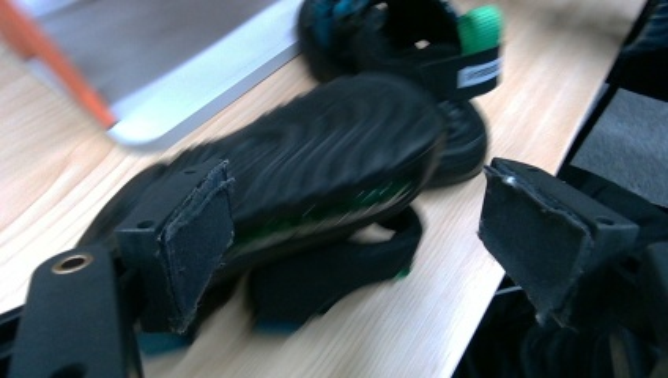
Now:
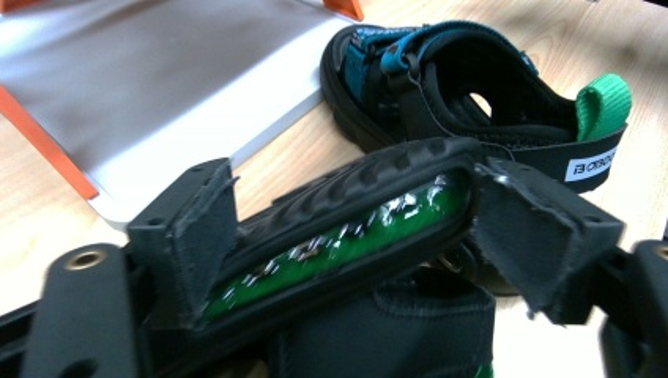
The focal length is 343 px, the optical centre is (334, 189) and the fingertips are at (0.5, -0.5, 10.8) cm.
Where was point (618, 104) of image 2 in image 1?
[490, 25]
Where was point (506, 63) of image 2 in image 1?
[428, 1]
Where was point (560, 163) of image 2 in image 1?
[451, 73]
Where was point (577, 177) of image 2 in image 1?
[467, 84]
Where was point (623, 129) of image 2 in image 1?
[498, 44]
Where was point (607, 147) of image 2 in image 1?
[489, 58]
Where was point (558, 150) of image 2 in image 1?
[449, 62]
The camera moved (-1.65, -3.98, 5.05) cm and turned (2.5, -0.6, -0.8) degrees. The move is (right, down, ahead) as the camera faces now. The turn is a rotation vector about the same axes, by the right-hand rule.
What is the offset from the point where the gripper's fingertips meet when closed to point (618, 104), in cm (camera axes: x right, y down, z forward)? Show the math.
In image 1: (490, 25)
Lens distortion: small
With the camera's turn undone = (490, 25) rotated by (-2.5, 0.6, 0.8) degrees = (493, 44)
Shift in x = 493 - 618 = -125 px
Pixels from centre = 493 - 334 = 159 px
Depth = (focal length * move right - pixels from centre * move ahead) / shift = (343 * (-1.65) - 159 * 5.05) / (-125) = (-565.95 - 802.95) / (-125) = -1368.9 / (-125) = 11.0 cm
Right of the camera = (x - centre x) * depth / focal length = (618 - 334) * 11.0 / 343 = 9.1 cm
Down from the camera = (y - centre y) * depth / focal length = (104 - 189) * 11.0 / 343 = -2.7 cm
From the fingertips = (right, down, depth) - fingertips = (9.1, -2.7, 11.0) - (0.5, -0.5, 10.8) = (8.6, -2.2, 0.2) cm
Between the fingers? no
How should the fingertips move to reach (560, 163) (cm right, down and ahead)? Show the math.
In image 1: (451, 73)
Lens distortion: small
With the camera's turn undone = (451, 73) rotated by (-2.5, 0.6, 0.8) degrees = (455, 91)
Shift in x = 455 - 560 = -105 px
Pixels from centre = 455 - 334 = 121 px
Depth = (focal length * move right - pixels from centre * move ahead) / shift = (343 * (-1.65) - 121 * 5.05) / (-105) = (-565.95 - 611.05) / (-105) = -1177 / (-105) = 11.2 cm
Right of the camera = (x - centre x) * depth / focal length = (560 - 334) * 11.2 / 343 = 7.4 cm
Down from the camera = (y - centre y) * depth / focal length = (163 - 189) * 11.2 / 343 = -0.8 cm
From the fingertips = (right, down, depth) - fingertips = (7.4, -0.8, 11.2) - (0.5, -0.5, 10.8) = (6.9, -0.3, 0.4) cm
Between the fingers? no
